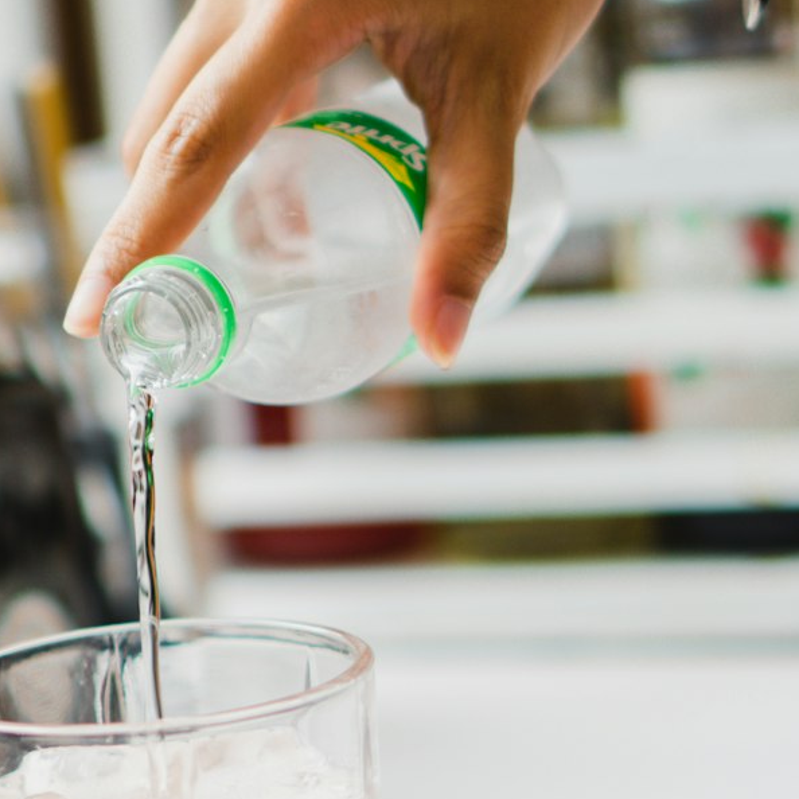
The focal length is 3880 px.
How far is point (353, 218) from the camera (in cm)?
77.2
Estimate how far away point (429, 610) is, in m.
1.079
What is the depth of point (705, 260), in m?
1.056
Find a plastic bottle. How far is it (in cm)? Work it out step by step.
Position in the image: (312, 264)
Endpoints: (110, 355), (550, 159)
Size in the image = sqrt((550 - 110)**2 + (355 - 159)**2) = 482 px
Actual size ~ 9.6 cm
Depth = focal length * actual size / size in the image = 3880 * 9.6 / 482 = 77.3 cm
